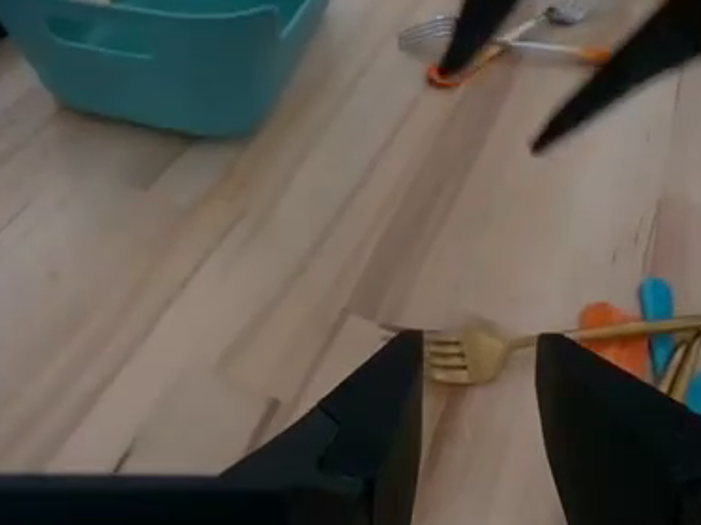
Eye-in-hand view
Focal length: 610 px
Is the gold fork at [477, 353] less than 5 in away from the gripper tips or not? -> No
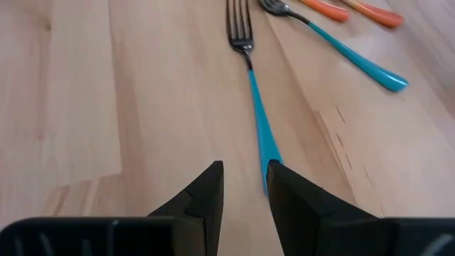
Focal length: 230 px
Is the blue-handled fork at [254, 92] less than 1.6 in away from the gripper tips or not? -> No
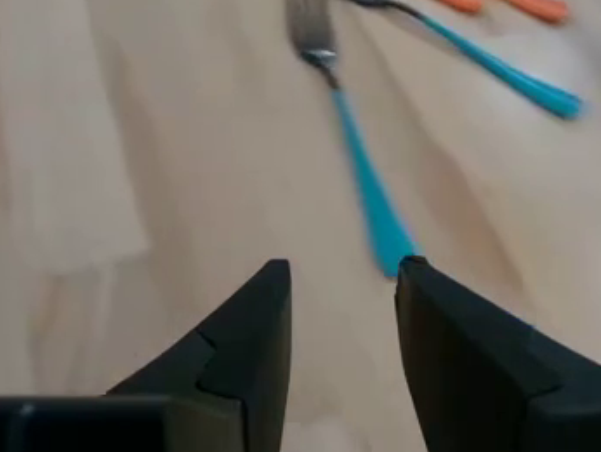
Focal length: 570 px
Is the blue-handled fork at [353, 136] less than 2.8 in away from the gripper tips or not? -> No
